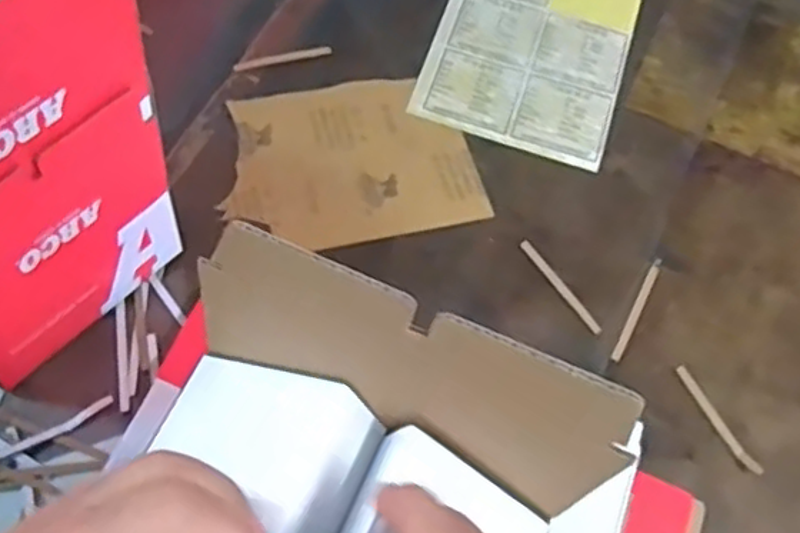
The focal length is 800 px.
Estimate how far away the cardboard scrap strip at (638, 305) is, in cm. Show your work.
Edges: (659, 259), (613, 364)
Real span ≈ 9.4 cm
Span in the image = √((659 − 613)² + (364 − 259)²) = 115 px
Distance from the camera = focal length × real span / span in the image = 800 × 9.4 / 115 = 65.4 cm
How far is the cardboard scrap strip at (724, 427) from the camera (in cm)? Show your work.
Edges: (675, 367), (758, 476)
Real span ≈ 10.5 cm
Span in the image = √((758 − 675)² + (476 − 367)²) = 137 px
Distance from the camera = focal length × real span / span in the image = 800 × 10.5 / 137 = 61.3 cm
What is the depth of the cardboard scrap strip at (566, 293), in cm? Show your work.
Edges: (521, 240), (600, 334)
Real span ≈ 10.1 cm
Span in the image = √((600 − 521)² + (334 − 240)²) = 123 px
Distance from the camera = focal length × real span / span in the image = 800 × 10.1 / 123 = 65.7 cm
